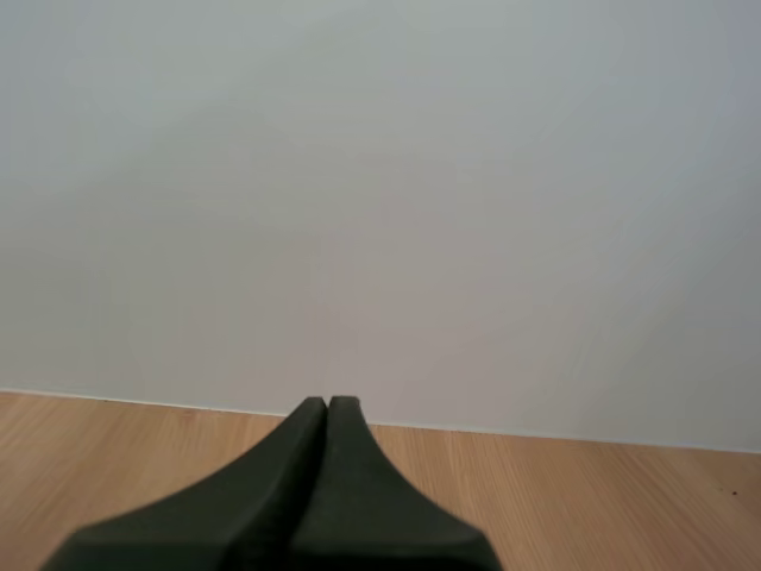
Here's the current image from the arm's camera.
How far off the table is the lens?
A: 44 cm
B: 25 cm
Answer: B
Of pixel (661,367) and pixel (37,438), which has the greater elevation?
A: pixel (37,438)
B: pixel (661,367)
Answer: B
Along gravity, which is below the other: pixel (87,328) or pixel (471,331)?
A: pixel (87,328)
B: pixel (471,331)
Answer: A
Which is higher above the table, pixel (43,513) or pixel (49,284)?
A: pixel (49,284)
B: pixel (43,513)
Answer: A
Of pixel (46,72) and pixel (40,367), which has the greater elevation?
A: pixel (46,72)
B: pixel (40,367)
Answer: A
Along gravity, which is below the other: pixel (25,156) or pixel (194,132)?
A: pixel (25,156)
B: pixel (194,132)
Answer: A
